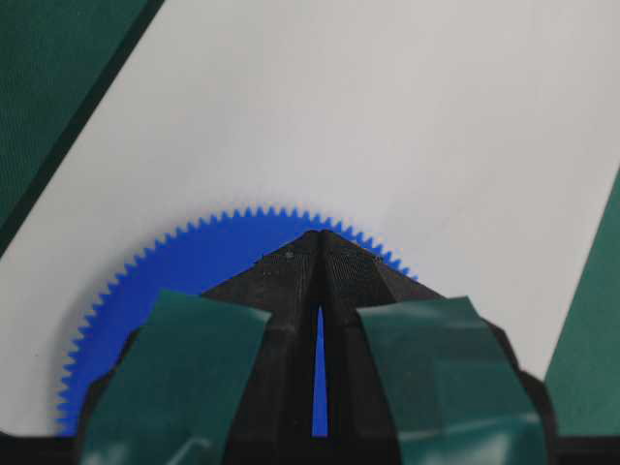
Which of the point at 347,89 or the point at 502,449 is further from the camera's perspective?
the point at 347,89

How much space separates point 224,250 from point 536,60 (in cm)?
17.9

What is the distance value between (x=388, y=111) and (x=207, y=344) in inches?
8.52

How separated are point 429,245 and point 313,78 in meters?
0.091

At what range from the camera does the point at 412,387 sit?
71 mm

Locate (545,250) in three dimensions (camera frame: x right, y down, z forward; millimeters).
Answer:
(109, 10, 273)

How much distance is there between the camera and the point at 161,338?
0.079 m

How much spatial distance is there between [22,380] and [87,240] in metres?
0.058

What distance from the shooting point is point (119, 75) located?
0.890 ft

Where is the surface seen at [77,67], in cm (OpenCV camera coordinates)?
(-9.9, -7.2, 27.6)

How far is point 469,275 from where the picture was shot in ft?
0.853

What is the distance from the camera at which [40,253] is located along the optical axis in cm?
24.6

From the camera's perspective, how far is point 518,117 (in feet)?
0.937

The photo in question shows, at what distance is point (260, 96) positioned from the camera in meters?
0.274

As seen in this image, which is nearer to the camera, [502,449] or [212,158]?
[502,449]

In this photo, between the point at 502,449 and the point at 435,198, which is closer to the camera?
the point at 502,449

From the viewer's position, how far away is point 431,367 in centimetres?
7.4

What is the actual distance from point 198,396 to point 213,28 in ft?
0.790

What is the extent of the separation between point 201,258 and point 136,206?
0.149 feet

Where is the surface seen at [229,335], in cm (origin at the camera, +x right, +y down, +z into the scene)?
(-0.9, 1.4, 8.0)

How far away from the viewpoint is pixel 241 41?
0.280 m
